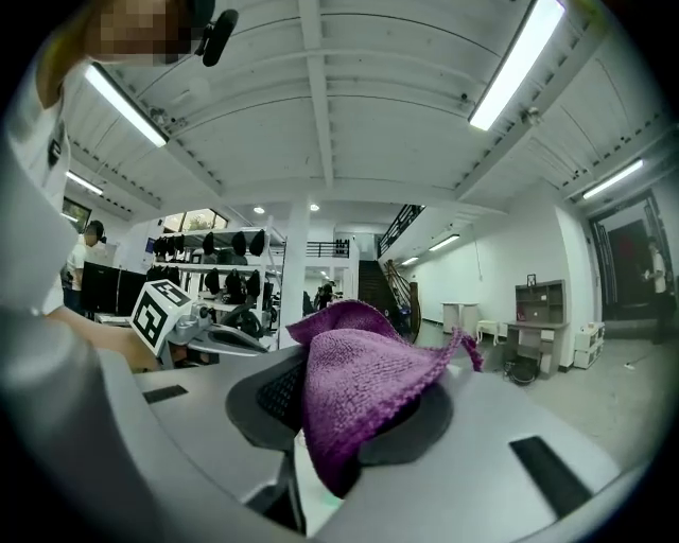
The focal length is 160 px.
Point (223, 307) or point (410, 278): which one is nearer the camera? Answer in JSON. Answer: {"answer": "point (223, 307)"}
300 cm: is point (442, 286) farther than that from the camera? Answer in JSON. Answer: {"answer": true}
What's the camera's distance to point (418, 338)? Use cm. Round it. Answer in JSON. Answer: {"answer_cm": 312}
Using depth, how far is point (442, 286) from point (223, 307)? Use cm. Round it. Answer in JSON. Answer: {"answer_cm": 520}
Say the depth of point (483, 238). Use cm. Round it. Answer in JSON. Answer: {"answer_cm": 284}
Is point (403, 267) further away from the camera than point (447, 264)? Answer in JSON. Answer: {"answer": true}
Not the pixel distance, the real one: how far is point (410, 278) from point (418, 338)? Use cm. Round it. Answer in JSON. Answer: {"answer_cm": 341}
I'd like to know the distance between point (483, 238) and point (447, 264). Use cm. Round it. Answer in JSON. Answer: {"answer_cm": 151}
